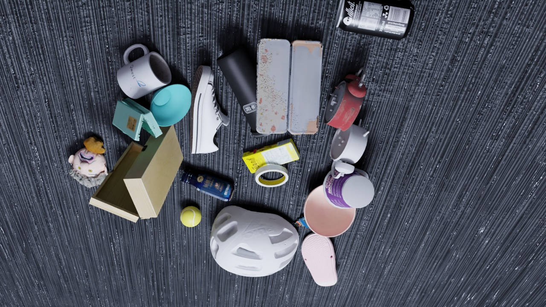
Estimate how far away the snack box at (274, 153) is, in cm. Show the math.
Opposite edges: (245, 164), (296, 148)
Real size across the view ~ 15.0 cm
Apparent size = sqrt((296 - 245)**2 + (164 - 148)**2) = 53 px
Focal length ~ 390 px
Depth = focal length * real size / apparent size = 390 * 15.0 / 53 = 110.4 cm
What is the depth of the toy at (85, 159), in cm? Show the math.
Opposite edges: (90, 136), (90, 188)
Real size across the view ~ 15.2 cm
Apparent size = 188 - 136 = 52 px
Depth = focal length * real size / apparent size = 390 * 15.2 / 52 = 114.0 cm
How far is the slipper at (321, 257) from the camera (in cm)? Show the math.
Opposite edges: (314, 233), (325, 286)
Real size across the view ~ 18.0 cm
Apparent size = sqrt((325 - 314)**2 + (286 - 233)**2) = 54 px
Depth = focal length * real size / apparent size = 390 * 18.0 / 54 = 130.0 cm
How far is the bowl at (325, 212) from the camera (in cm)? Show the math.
Opposite edges: (306, 198), (348, 228)
Real size across the view ~ 15.0 cm
Apparent size = sqrt((348 - 306)**2 + (228 - 198)**2) = 52 px
Depth = focal length * real size / apparent size = 390 * 15.0 / 52 = 112.5 cm
